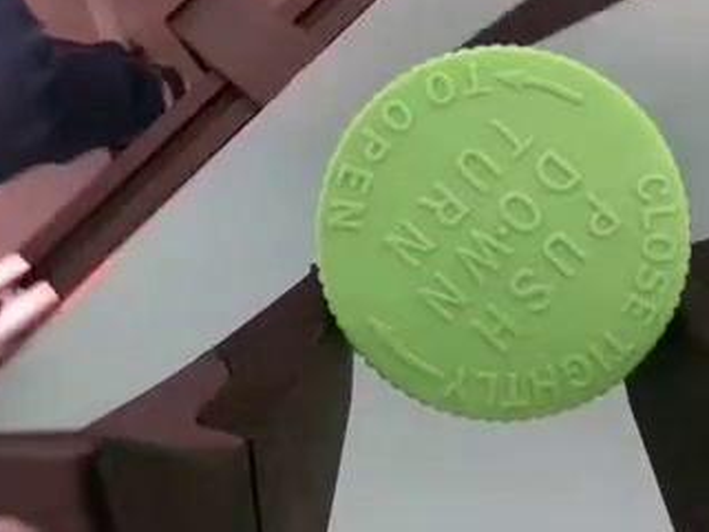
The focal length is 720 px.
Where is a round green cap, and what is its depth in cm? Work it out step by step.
Location: (504, 213)
Edge pixels: (316, 232), (688, 232)
Span in the image = 688 − 316 = 372 px
True span ≈ 4.3 cm
Distance from the camera = focal length × true span / span in the image = 720 × 4.3 / 372 = 8.3 cm
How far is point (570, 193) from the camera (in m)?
0.08
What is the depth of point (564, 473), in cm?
20.2
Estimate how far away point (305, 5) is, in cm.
21.8
